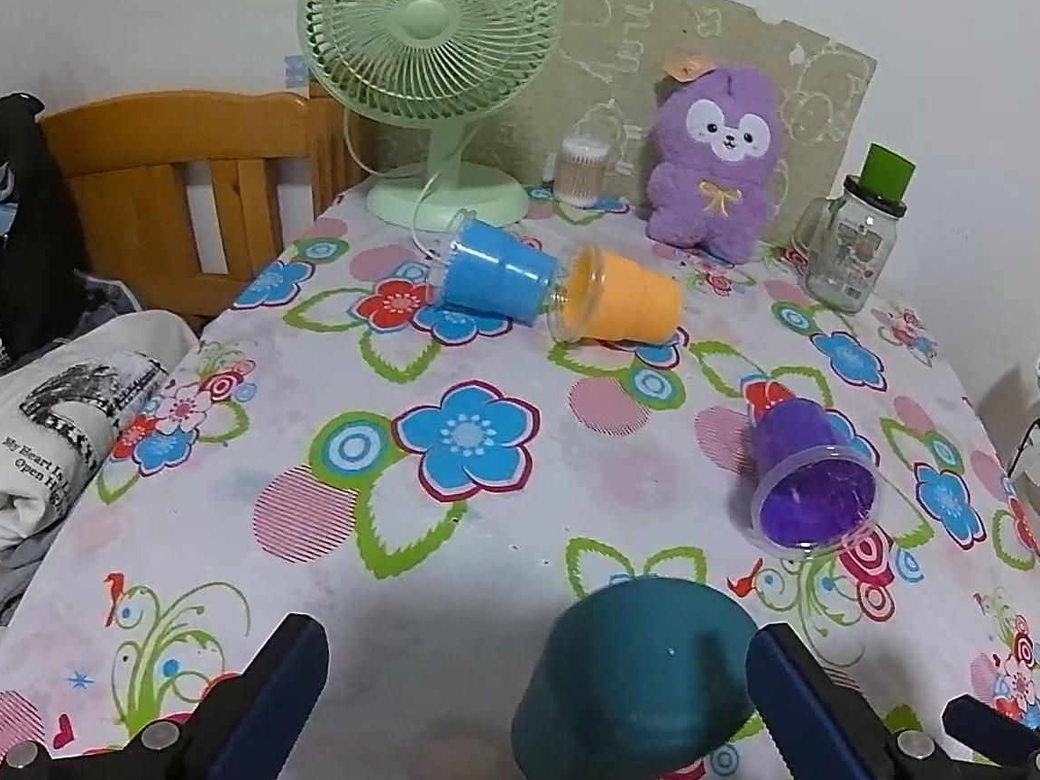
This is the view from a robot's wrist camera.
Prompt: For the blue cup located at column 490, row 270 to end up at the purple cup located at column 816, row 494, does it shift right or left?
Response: right

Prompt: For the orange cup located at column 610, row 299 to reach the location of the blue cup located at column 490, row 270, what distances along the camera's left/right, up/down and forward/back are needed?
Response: 3 inches to the left, 1 inch up, 0 inches forward

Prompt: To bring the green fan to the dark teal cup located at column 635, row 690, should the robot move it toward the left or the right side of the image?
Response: right

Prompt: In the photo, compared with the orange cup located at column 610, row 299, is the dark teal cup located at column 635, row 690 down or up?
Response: down

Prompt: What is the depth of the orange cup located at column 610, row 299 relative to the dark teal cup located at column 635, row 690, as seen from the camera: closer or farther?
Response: farther

